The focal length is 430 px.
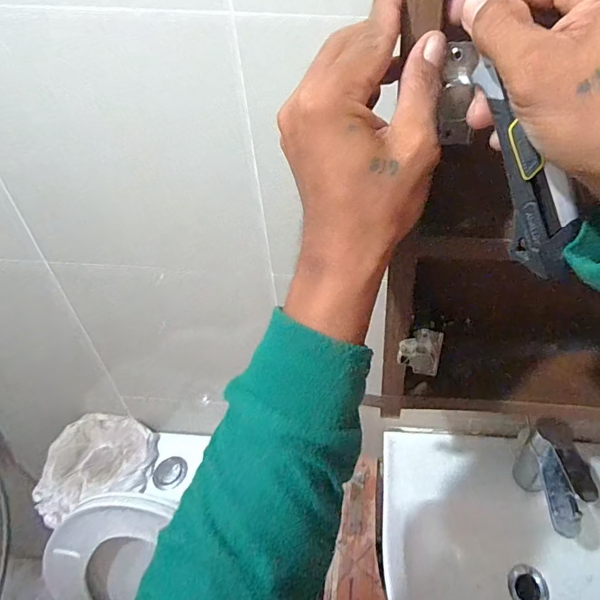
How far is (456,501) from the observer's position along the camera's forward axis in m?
0.748

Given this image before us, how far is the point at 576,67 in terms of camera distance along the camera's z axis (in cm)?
14.7

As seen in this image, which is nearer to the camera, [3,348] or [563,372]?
[563,372]

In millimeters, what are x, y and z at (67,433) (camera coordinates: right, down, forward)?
(-382, 218, 856)

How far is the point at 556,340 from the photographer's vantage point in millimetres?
484

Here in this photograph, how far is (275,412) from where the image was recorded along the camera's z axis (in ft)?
0.758

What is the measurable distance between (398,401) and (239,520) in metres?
0.272

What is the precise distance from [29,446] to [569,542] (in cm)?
104.9

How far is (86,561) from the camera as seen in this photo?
0.770m

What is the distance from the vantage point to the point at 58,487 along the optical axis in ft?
2.672

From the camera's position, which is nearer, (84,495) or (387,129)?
(387,129)

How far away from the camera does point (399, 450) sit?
729mm

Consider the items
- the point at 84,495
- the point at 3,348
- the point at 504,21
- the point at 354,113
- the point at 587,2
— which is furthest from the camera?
the point at 3,348

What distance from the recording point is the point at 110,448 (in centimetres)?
86.9

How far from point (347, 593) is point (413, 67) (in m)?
0.723

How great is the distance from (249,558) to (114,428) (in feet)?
2.361

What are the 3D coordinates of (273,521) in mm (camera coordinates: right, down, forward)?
(-9, 104, 229)

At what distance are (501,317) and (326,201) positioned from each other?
374 millimetres

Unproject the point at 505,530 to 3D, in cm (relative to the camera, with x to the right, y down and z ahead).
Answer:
(34.6, 37.7, 72.6)

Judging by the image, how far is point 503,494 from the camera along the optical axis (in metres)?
0.745

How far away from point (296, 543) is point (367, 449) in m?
0.656

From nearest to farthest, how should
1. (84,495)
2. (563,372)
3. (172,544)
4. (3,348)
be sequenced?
(172,544) < (563,372) < (84,495) < (3,348)

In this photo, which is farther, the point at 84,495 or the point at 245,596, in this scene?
the point at 84,495
